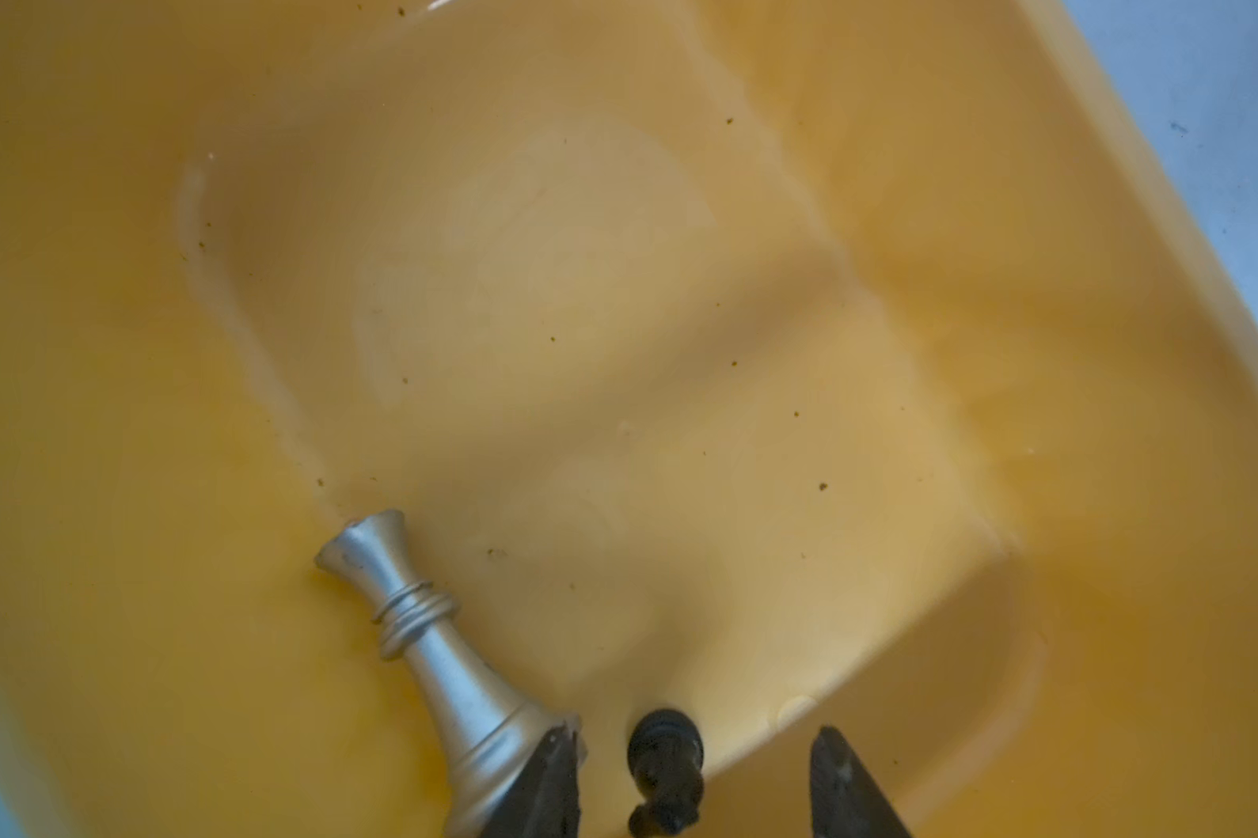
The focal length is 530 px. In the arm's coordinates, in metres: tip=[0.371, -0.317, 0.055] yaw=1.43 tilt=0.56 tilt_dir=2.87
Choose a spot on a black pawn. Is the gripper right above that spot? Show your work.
Black pawn: at (665, 775)
Spot straight below the gripper: (665, 692)
Gap right in the image ≈ -0.001 m
Gap up in the image ≈ -0.011 m
Image right, in the arm's axes = (cos(yaw), sin(yaw)) = (cos(1.43), sin(1.43)) = (0.140, 0.990)
Image up, in the arm's axes = (-sin(yaw), cos(yaw)) = (-0.990, 0.140)
Move = gap right × image right + gap up × image up = -0.001 × (0.140, 0.990) + (-0.011) × (-0.990, 0.140) = (0.011, -0.003) m
Goal = tip + move = (0.371, -0.317) + (0.011, -0.003) = (0.382, -0.320) m
Length of the move = √(0.011² + (-0.003)²) = 0.011 m
Lined up (within 0.02 m)? 0.011 < 0.02, so yes
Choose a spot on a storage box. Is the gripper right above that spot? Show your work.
Storage box: at (797, 219)
Spot straight below the gripper: (665, 692)
Gap right in the image ≈ 0.032 m
Gap up in the image ≈ 0.104 m
Image right, in the arm's axes = (cos(yaw), sin(yaw)) = (cos(1.43), sin(1.43)) = (0.140, 0.990)
Image up, in the arm's axes = (-sin(yaw), cos(yaw)) = (-0.990, 0.140)
Move = gap right × image right + gap up × image up = 0.032 × (0.140, 0.990) + 0.104 × (-0.990, 0.140) = (-0.098, 0.046) m
Goal = tip + move = (0.371, -0.317) + (-0.098, 0.046) = (0.273, -0.271) m
Length of the move = √((-0.098)² + 0.046²) = 0.108 m
Lined up (within 0.02 m)? 0.108 ≥ 0.02, so no
